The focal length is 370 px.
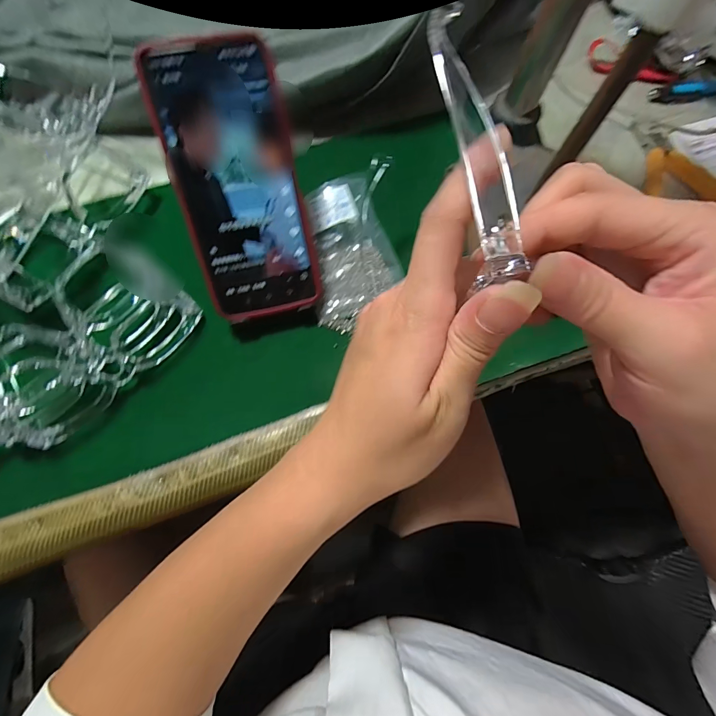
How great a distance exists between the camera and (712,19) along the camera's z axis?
0.373m

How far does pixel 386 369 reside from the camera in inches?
5.44

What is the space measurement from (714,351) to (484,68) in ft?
1.451

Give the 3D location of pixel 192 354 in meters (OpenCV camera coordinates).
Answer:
(-0.132, -0.003, 0.294)

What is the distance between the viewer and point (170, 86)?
0.736 ft

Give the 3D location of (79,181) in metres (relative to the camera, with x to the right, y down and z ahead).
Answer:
(-0.254, -0.161, 0.337)

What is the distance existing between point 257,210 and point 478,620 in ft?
1.285

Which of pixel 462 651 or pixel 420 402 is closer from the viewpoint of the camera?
pixel 420 402

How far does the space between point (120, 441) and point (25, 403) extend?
0.063 m

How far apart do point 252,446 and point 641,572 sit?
689mm

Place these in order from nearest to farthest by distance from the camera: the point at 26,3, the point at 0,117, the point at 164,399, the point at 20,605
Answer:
the point at 164,399
the point at 0,117
the point at 26,3
the point at 20,605

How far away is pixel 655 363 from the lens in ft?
0.409

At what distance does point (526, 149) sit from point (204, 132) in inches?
10.47

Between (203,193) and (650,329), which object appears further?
(203,193)

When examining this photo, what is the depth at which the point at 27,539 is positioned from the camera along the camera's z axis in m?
0.244

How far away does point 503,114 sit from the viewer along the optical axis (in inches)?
12.59

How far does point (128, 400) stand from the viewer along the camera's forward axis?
28.0 centimetres

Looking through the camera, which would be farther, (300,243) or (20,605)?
(20,605)

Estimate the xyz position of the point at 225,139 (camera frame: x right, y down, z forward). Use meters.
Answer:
(-0.086, -0.142, 0.239)

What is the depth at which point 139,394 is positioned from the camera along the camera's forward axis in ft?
0.927

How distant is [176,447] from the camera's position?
0.950 ft

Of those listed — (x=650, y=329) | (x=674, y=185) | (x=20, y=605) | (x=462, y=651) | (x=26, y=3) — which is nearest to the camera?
(x=650, y=329)

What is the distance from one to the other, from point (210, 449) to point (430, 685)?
193 millimetres
